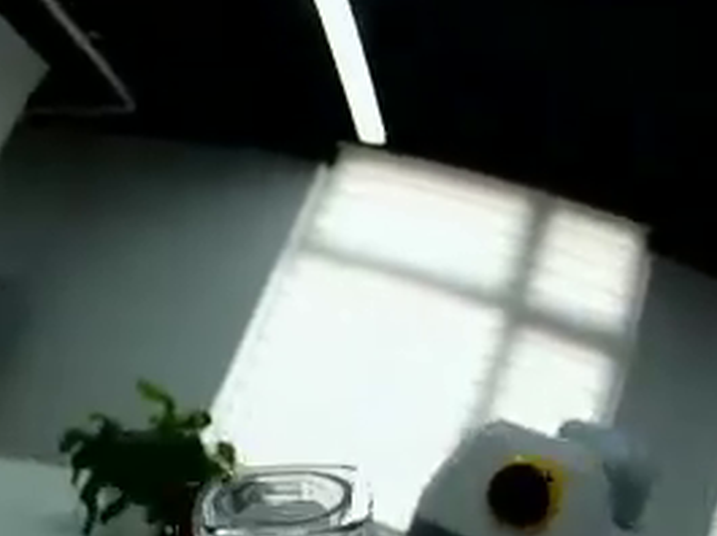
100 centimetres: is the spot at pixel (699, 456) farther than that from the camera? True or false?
true
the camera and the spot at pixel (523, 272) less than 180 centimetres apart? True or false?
false
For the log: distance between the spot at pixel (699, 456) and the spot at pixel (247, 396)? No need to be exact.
about 222 centimetres
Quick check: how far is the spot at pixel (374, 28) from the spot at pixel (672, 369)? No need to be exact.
about 210 centimetres
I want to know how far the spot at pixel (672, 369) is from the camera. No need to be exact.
about 243 centimetres
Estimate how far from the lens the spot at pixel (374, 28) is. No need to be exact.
about 256 centimetres
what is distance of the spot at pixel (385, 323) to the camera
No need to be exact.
about 277 centimetres
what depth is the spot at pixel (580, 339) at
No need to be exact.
about 260 centimetres
